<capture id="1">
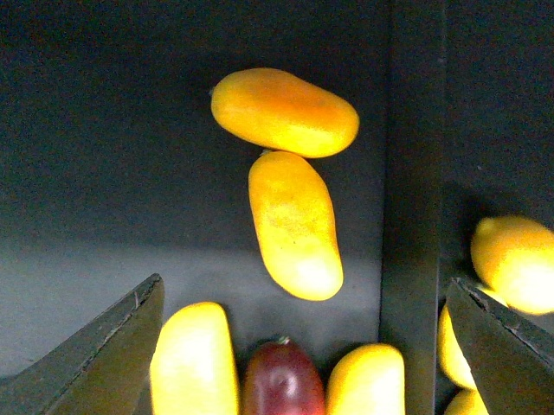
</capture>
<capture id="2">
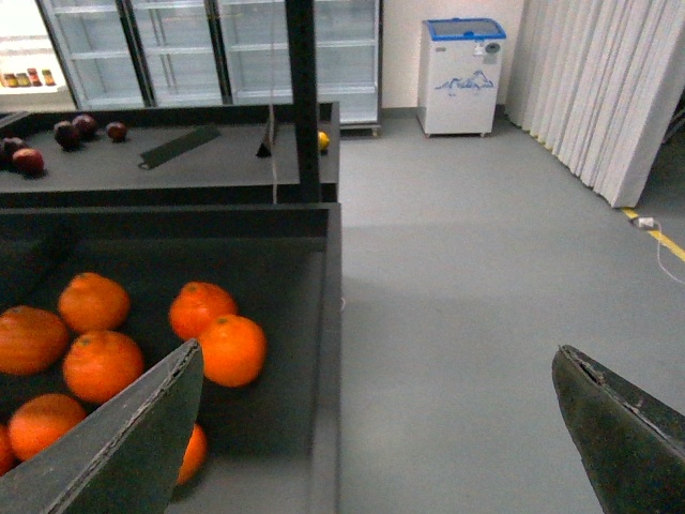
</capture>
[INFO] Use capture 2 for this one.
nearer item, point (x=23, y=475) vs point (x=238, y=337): point (x=23, y=475)
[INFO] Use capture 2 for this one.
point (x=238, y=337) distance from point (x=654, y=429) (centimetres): 50.2
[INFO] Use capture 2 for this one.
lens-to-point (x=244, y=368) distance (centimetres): 52.8
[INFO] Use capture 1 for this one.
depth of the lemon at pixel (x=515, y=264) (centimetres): 25.7
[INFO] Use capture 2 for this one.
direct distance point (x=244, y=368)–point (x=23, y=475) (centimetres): 48.4
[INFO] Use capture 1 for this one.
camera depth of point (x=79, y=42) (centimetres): 29.2
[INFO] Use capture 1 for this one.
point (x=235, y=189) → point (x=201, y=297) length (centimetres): 9.5
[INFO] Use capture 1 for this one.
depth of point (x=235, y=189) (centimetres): 29.6
